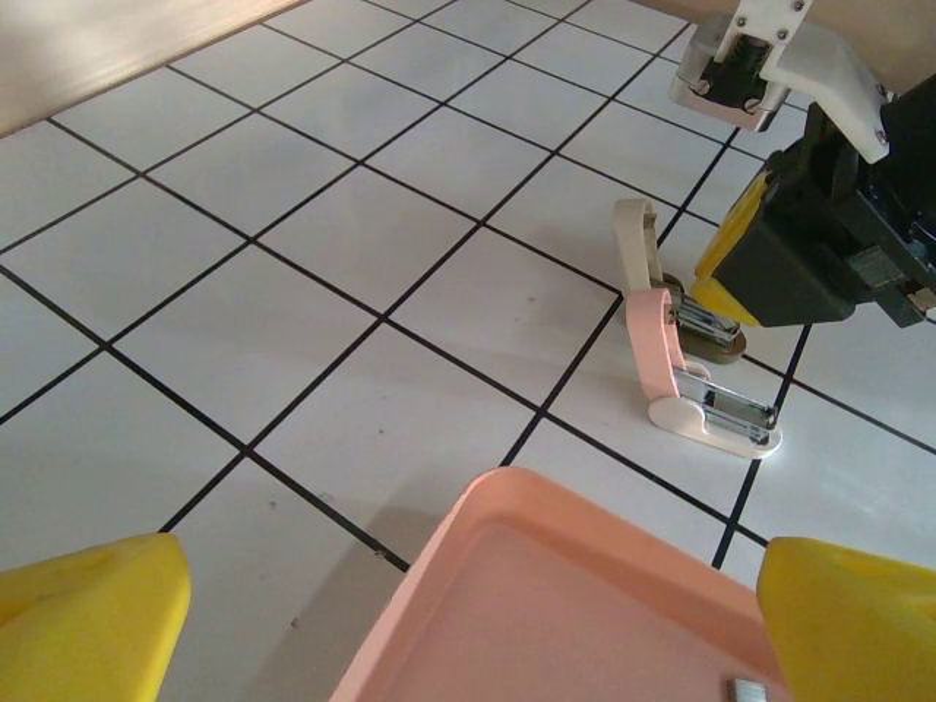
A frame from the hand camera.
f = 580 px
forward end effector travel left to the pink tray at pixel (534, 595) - 9.7 cm.
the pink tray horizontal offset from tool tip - Right: 2.6 cm.
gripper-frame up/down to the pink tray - Down: 11.9 cm.
